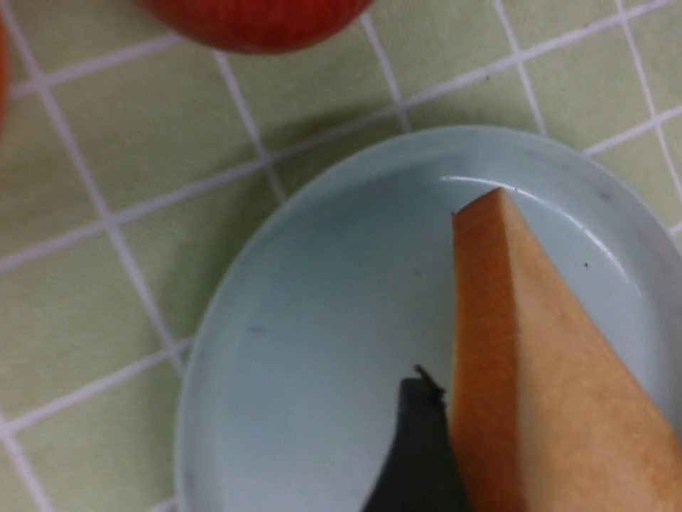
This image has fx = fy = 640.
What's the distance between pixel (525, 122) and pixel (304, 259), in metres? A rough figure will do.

0.09 m

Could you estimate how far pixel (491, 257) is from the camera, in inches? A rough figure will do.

7 in

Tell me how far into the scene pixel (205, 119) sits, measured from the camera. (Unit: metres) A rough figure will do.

0.18 m

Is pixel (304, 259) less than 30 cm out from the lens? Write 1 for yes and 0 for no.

1

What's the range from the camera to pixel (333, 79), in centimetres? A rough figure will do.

20 cm

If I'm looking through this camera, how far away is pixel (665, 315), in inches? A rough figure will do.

9 in

